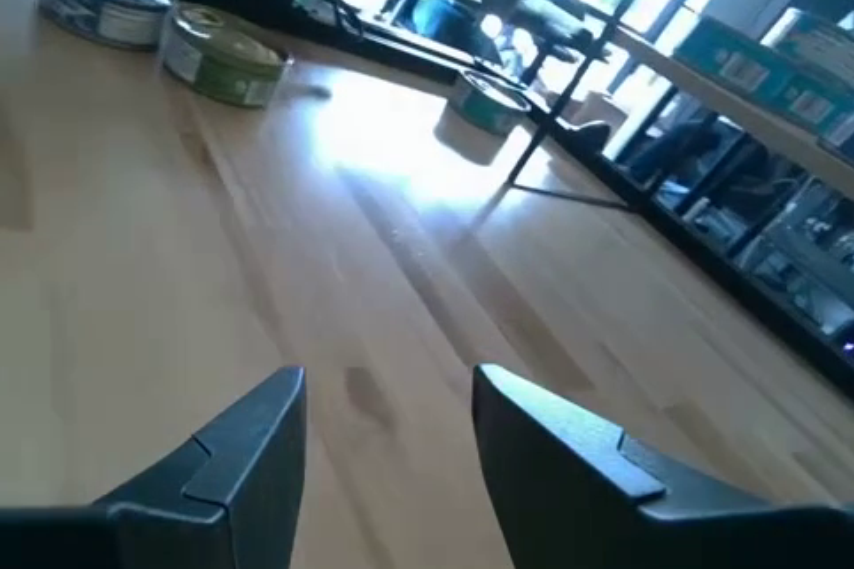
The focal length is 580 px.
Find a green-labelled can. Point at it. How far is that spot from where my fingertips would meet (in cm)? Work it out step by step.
Where the fingertips would meet: at (401, 389), depth ≈ 10.9 cm
Green-labelled can: at (493, 105), depth ≈ 60.0 cm
Ahead = object depth − fingertip depth = 60.0 − 10.9 = 49.1 cm
Right of the fingertips ≈ 14.4 cm
Down from the fingertips ≈ -21.3 cm
Distance = √(ahead² + right² + down²) = √(49.1² + 14.4² + (-21.3)²) = 55.4 cm
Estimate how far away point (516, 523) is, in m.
0.087
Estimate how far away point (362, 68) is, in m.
0.605
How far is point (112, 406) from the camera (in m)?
0.181
